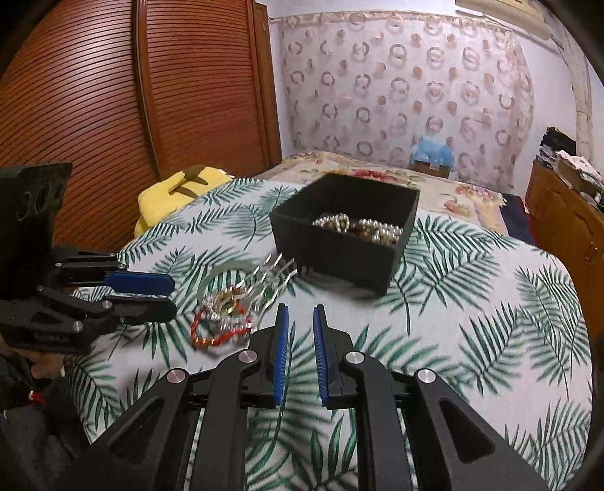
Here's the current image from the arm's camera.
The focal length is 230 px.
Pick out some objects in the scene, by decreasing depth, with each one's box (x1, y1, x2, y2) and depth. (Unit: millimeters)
1. blue plastic bag: [410, 136, 455, 168], 1605 mm
2. yellow plush toy: [134, 165, 233, 238], 620 mm
3. pale green bangle: [197, 260, 256, 306], 255 mm
4. black box: [270, 174, 419, 295], 196 mm

